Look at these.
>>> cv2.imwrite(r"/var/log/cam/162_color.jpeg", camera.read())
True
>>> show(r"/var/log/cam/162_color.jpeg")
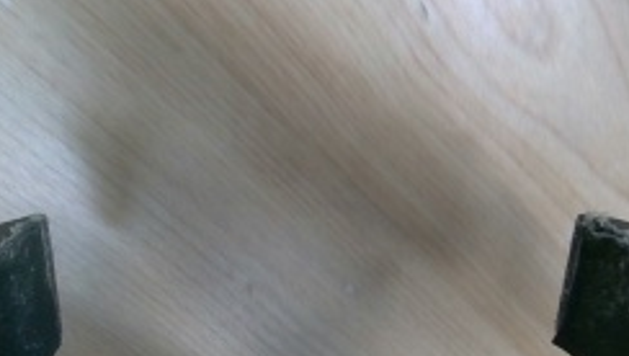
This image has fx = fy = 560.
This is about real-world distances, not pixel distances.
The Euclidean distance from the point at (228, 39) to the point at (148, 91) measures 0.7in.
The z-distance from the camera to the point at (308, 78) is 4.0in.
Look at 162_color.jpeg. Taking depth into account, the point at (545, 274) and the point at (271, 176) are 2.5in apart.
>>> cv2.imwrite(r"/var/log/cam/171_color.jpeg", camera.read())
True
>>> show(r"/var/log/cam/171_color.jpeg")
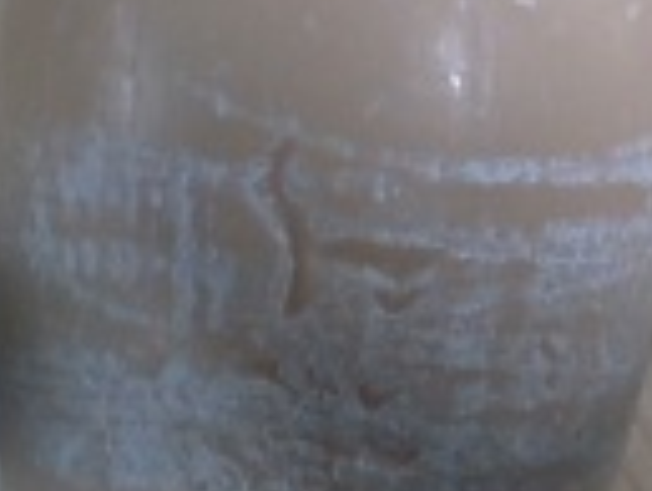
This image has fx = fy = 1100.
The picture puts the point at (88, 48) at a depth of 2.8in.
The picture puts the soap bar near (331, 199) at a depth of 2.8in.
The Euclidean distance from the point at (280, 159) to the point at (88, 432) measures 1.0in.
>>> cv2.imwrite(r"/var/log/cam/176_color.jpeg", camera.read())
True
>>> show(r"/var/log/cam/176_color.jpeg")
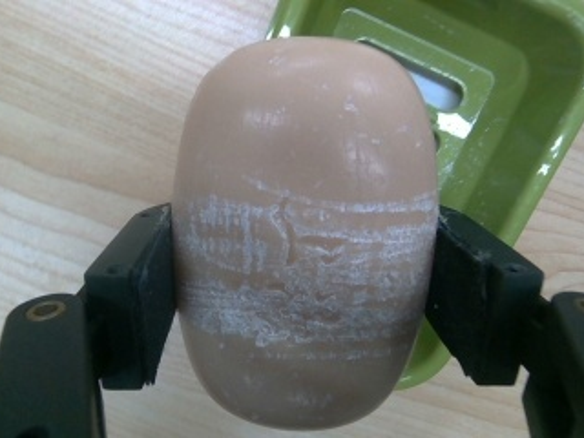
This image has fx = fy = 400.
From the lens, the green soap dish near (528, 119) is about 4.9in away.
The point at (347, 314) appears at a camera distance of 2.8in.
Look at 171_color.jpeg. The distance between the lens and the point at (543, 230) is 2.9in.
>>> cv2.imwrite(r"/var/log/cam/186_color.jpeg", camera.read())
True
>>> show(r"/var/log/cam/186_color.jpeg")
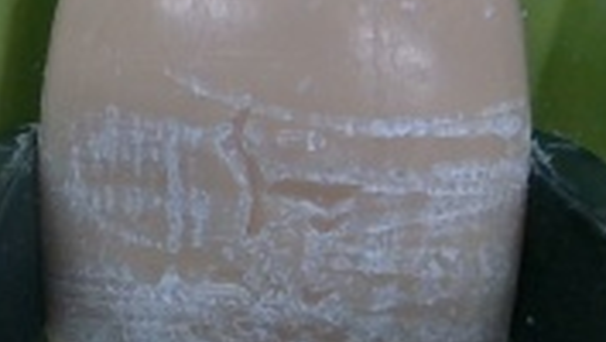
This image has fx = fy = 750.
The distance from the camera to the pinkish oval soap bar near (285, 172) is 2.6in.
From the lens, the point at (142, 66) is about 2.6in away.
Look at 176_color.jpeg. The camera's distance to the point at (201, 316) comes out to 2.9in.
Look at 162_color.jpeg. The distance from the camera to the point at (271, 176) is 4.3in.
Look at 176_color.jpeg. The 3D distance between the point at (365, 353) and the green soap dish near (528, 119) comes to 3.7in.
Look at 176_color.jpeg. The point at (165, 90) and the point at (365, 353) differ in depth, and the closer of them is the point at (365, 353).
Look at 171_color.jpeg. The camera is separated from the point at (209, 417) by 3.0in.
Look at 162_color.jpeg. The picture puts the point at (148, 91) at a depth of 3.9in.
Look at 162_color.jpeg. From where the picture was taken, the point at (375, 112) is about 4.2in away.
